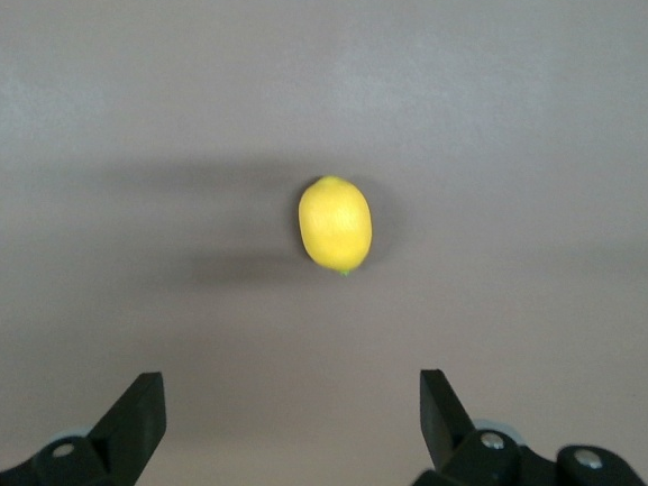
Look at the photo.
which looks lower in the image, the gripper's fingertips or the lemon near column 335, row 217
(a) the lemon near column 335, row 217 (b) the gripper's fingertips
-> (b) the gripper's fingertips
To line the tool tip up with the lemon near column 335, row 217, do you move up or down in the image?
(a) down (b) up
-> (b) up
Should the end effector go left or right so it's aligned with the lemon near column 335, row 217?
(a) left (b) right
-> (b) right
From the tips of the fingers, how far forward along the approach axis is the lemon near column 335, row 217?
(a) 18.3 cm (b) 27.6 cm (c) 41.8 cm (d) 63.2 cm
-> (a) 18.3 cm
